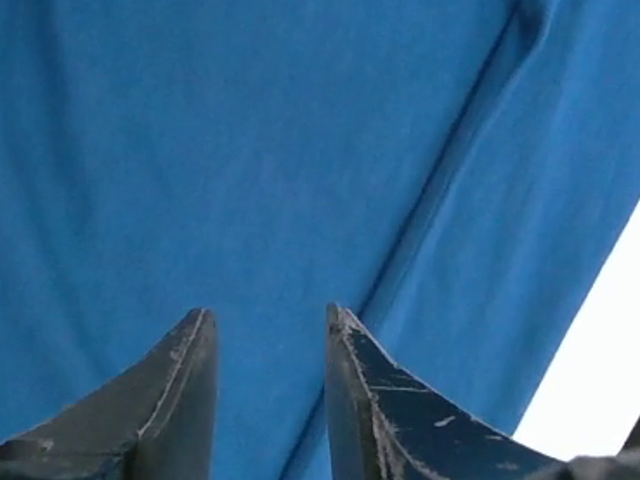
[INFO] farther object (pixel [568, 118] | pixel [14, 87]): pixel [568, 118]
[INFO] estimated depth of pixel [231, 345] (mm): 279
[INFO] lens-to-pixel [97, 193] distance (mm): 245
[INFO] pixel [495, 127]/pixel [212, 85] farther from lens: pixel [495, 127]
[INFO] viewer distance to pixel [40, 295] (mm): 247
[INFO] range pixel [495, 127] to pixel [568, 118] (mm): 36
